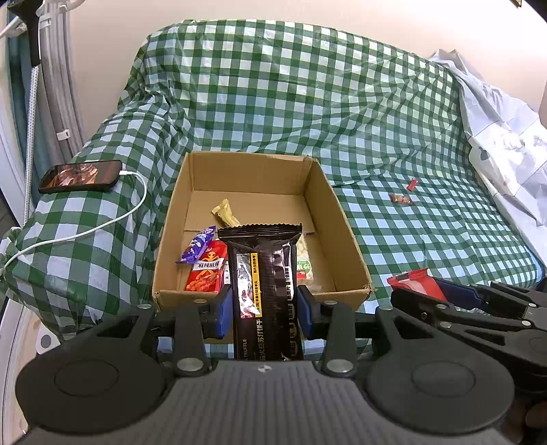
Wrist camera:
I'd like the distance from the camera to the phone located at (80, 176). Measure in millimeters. 336 mm
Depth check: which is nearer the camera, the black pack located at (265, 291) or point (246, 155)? The black pack located at (265, 291)
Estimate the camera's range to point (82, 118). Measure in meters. 0.803 m
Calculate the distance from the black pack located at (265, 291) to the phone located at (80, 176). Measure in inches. 15.2 in
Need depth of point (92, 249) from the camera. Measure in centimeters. 28.2 cm
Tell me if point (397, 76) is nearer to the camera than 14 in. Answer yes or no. No
